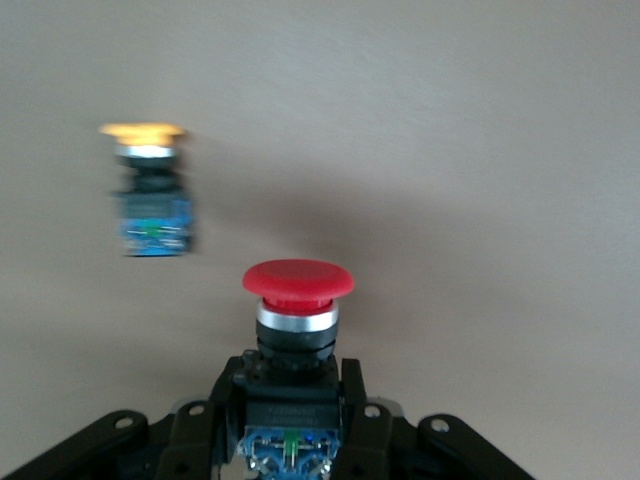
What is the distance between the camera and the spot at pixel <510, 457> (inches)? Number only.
11.9
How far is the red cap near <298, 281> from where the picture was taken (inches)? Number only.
5.4
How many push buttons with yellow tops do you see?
There is one push button with a yellow top.
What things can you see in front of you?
I can see a red push button, a yellow push button, black gripper fingers and a plain pale surface.
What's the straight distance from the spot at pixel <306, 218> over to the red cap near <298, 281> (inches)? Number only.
4.8
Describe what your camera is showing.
A black gripper has its fingers around a red mushroom-shaped push button, while a similar yellow one appears blurry farther off against a plain greyish surface.
